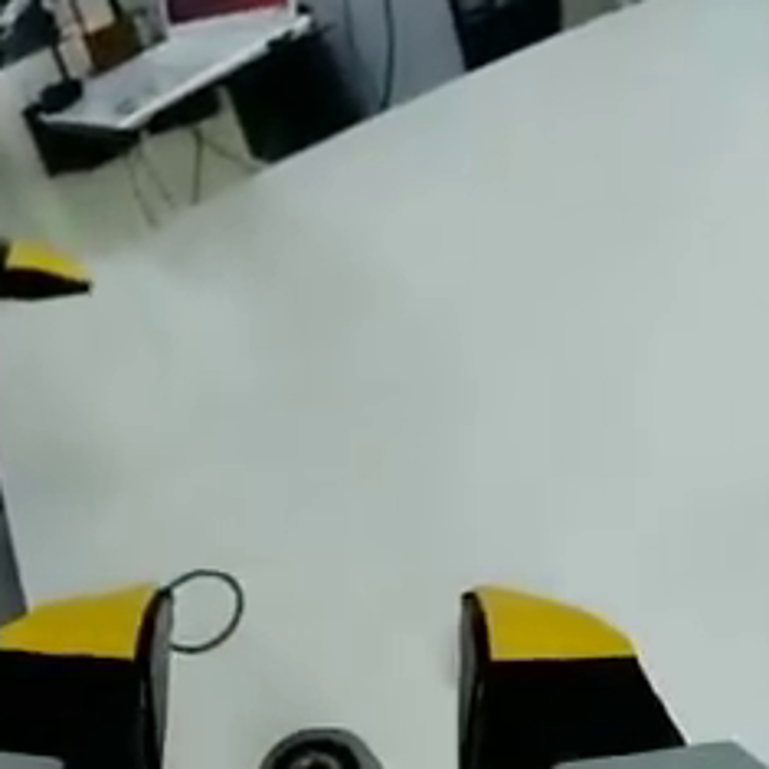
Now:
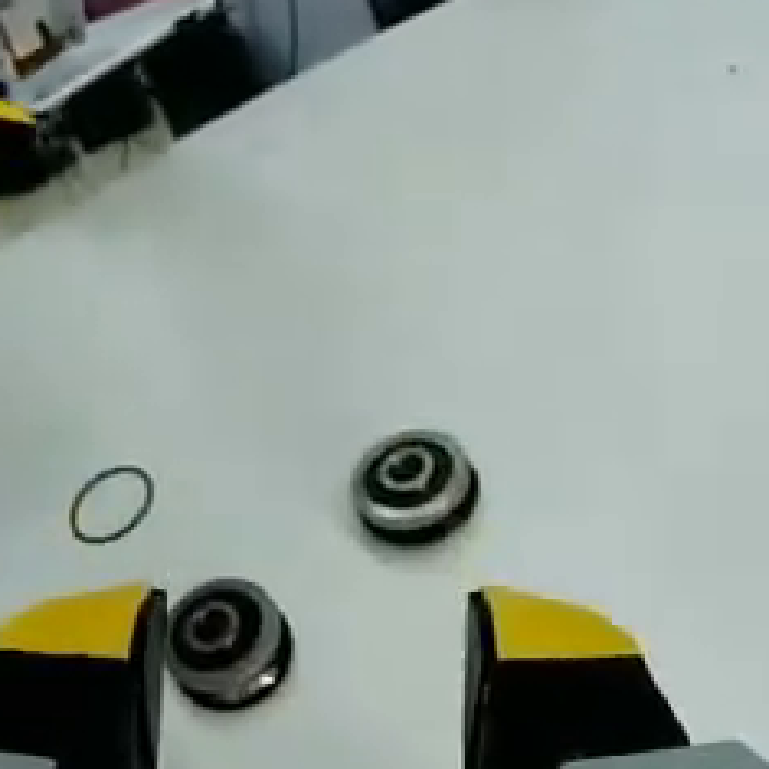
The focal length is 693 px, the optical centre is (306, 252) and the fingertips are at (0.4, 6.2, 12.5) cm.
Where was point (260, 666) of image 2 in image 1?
out of view
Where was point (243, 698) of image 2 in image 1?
out of view
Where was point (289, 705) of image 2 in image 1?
out of view
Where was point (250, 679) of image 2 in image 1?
out of view
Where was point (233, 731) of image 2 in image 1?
out of view
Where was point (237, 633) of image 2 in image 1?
out of view
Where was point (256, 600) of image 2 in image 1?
[355, 752]
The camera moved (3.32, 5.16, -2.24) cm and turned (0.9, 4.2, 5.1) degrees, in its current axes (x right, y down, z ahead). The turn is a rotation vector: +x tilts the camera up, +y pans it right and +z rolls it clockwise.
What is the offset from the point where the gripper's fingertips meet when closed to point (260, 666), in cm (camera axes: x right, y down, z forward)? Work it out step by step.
Same point in image 1: out of view, so can't triangulate
Depth by eye ~ 18.1 cm
Right of the camera ~ -1.4 cm
Down from the camera ~ 12.4 cm
Offset = (right, down, depth) - fingertips = (-1.4, 12.4, 18.1) - (0.4, 6.2, 12.5) = (-1.8, 6.2, 5.6) cm
If I closed now, would that point be between the fingertips? no
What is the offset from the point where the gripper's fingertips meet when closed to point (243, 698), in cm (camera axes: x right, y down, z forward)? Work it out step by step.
Same point in image 1: out of view, so can't triangulate
Depth by eye ~ 18.2 cm
Right of the camera ~ -1.9 cm
Down from the camera ~ 13.8 cm
Offset = (right, down, depth) - fingertips = (-1.9, 13.8, 18.2) - (0.4, 6.2, 12.5) = (-2.3, 7.6, 5.7) cm
If I closed now, would that point be between the fingertips? no
